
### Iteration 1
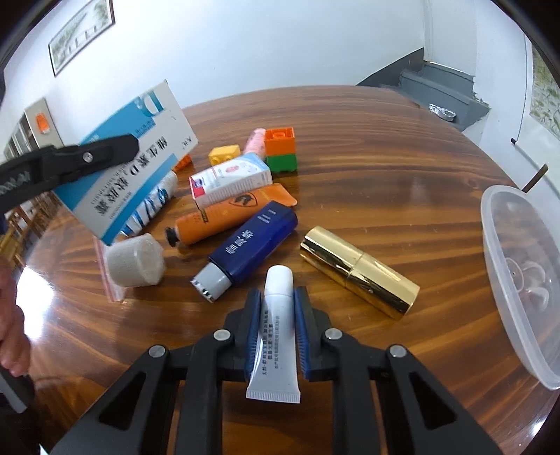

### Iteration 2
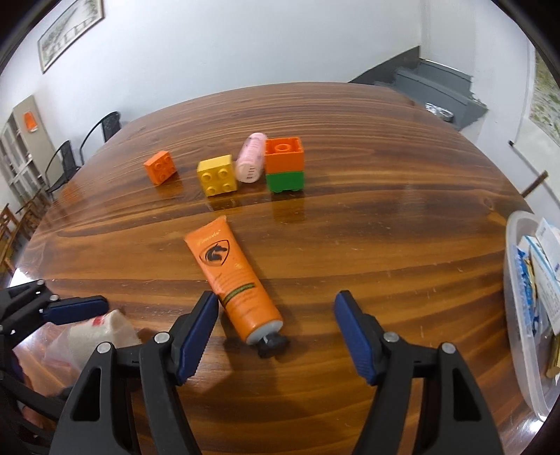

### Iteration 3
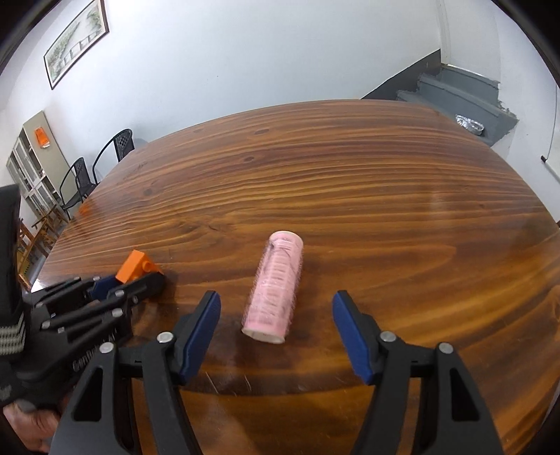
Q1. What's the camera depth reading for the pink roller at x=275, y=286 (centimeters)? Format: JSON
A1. {"answer_cm": 12.0}

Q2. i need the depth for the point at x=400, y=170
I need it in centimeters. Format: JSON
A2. {"answer_cm": 21.6}

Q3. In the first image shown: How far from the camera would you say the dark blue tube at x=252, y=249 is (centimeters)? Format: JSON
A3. {"answer_cm": 13.8}

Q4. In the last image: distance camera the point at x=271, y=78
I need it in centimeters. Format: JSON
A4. {"answer_cm": 130.6}

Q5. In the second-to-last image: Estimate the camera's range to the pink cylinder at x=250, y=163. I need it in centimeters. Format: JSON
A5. {"answer_cm": 18.8}

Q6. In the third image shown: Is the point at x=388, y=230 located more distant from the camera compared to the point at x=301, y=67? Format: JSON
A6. {"answer": false}

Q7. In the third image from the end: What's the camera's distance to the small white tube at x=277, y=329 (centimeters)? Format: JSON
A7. {"answer_cm": 9.8}

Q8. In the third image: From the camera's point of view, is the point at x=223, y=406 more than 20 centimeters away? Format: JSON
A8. {"answer": false}

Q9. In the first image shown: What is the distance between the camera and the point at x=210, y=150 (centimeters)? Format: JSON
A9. {"answer_cm": 30.4}

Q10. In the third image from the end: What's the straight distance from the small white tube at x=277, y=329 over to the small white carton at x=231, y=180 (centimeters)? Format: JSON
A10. {"answer_cm": 13.5}

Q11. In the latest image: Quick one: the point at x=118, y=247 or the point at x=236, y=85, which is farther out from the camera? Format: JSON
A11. {"answer": "point at x=236, y=85"}

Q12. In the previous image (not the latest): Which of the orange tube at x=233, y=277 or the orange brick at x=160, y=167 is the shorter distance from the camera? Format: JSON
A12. {"answer": "orange tube"}

